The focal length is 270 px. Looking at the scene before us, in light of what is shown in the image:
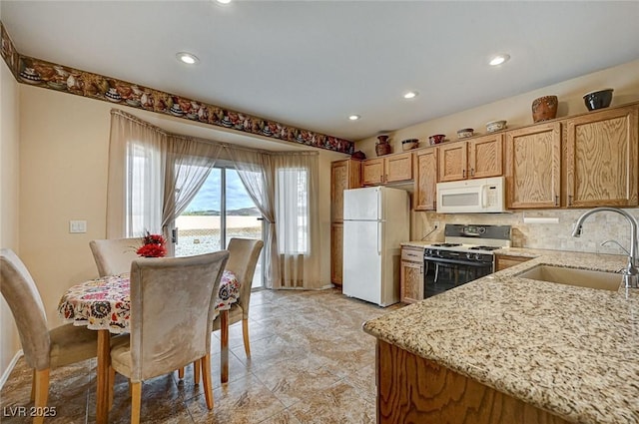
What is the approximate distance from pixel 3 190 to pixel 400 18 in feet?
10.3

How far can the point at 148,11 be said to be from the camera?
5.98 ft

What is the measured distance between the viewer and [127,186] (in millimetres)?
2838

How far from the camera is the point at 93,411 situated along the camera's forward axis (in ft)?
5.68

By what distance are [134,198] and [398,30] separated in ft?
9.90

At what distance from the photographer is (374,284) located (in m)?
3.68

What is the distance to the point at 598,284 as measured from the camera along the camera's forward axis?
6.05 ft

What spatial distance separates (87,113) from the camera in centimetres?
258

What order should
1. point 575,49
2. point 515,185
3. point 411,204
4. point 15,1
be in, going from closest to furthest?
1. point 15,1
2. point 575,49
3. point 515,185
4. point 411,204

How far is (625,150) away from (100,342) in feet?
13.7

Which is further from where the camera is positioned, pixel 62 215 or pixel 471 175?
pixel 471 175

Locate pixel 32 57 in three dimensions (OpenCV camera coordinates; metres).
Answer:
(-2.49, -1.34, 2.34)

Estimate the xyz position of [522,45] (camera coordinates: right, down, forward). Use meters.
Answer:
(1.63, -1.34, 2.16)

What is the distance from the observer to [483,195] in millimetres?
3051

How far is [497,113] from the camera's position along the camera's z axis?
323 cm

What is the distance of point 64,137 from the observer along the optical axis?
248 cm

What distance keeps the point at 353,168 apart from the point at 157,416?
12.3ft

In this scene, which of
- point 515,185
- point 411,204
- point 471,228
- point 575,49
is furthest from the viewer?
point 411,204

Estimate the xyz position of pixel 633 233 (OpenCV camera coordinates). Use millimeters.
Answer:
(1543, 108, 1324)

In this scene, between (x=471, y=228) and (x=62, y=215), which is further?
(x=471, y=228)

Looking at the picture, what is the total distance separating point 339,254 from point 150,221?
9.22 feet

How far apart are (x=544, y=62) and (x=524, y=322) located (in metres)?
2.69

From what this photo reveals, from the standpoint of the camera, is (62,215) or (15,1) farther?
(62,215)
